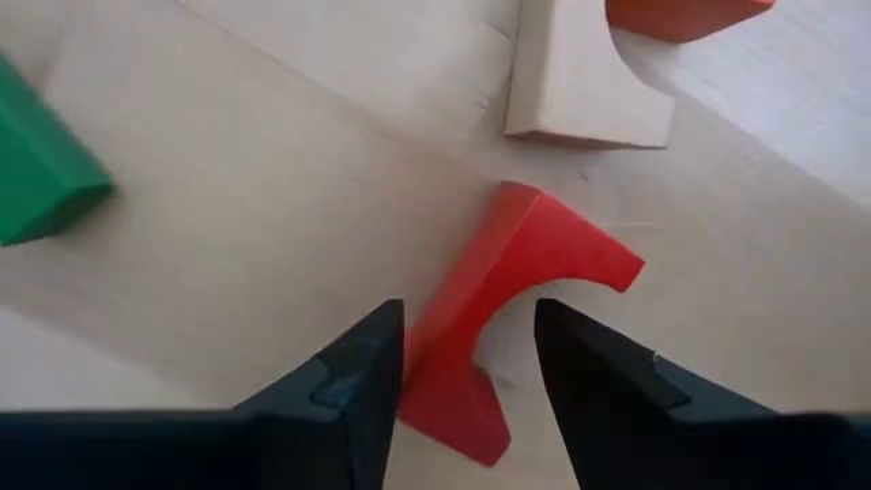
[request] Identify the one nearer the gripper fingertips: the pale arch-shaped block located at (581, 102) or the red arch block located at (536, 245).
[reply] red arch block
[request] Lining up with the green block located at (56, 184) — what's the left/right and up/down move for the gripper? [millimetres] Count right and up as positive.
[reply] (-98, 33)
